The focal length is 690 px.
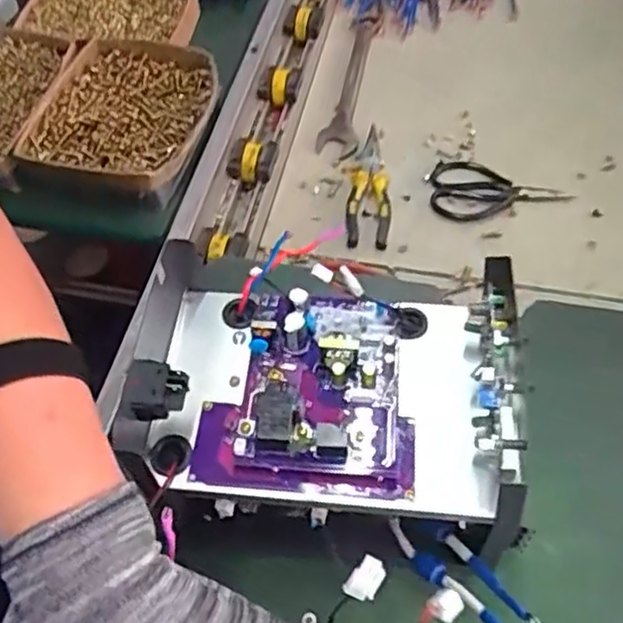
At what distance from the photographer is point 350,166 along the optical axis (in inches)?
33.57

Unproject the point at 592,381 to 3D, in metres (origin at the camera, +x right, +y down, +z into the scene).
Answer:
(0.240, 0.060, 0.601)

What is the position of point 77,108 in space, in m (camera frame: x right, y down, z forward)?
(-0.262, -0.227, 0.756)

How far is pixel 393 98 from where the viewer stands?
0.959 metres

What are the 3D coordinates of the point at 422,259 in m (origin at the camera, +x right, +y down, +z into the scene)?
(0.127, -0.059, 0.788)

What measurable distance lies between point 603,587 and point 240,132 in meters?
0.601

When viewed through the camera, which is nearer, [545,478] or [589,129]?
[545,478]

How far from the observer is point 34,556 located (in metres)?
0.292

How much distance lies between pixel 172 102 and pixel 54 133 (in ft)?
0.442

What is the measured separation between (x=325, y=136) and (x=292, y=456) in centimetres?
54.0

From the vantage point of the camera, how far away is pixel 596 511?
54.6 centimetres

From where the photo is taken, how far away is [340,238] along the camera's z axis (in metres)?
0.793

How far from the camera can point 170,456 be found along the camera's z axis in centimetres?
43.6

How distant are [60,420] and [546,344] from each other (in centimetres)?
44.2

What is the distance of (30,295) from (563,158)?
674 mm

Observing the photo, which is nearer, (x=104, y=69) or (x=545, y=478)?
(x=545, y=478)

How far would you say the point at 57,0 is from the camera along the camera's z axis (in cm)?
86.7

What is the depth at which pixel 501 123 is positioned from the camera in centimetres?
87.5

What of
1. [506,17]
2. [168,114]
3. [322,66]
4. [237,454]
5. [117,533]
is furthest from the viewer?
[506,17]

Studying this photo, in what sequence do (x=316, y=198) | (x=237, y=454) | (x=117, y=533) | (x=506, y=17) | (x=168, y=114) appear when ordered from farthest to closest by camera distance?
(x=506, y=17) → (x=316, y=198) → (x=168, y=114) → (x=237, y=454) → (x=117, y=533)

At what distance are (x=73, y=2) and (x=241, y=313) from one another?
1.983 feet

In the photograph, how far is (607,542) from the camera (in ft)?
1.745
